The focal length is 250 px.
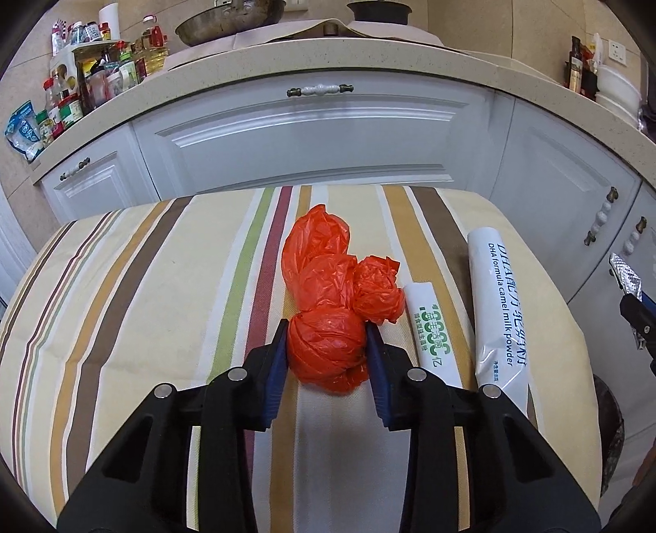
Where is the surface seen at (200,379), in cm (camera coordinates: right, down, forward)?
(-7.5, 6.6, 12.3)

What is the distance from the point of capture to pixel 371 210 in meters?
0.23

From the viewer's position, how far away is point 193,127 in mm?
386

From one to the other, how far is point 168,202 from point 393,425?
0.33 metres

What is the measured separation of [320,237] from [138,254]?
202mm

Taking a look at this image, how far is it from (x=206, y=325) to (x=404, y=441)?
0.446 ft

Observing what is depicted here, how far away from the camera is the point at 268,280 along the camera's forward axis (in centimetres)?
17.4

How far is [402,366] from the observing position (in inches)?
3.24

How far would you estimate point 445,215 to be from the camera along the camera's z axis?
221mm

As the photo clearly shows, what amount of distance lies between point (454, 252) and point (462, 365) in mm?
96

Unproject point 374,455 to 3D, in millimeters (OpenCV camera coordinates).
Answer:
(22, 90, 94)

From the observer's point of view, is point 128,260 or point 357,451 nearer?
point 357,451

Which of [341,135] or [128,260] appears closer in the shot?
[128,260]

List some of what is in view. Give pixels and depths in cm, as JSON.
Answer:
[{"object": "striped tablecloth", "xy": [143, 287], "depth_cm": 17.3}, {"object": "orange plastic bag", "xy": [323, 287], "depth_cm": 11.0}]

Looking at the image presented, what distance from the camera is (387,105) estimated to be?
422 millimetres

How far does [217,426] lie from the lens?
5.3 cm

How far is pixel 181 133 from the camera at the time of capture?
38.7cm

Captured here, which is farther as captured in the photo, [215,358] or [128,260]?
[128,260]
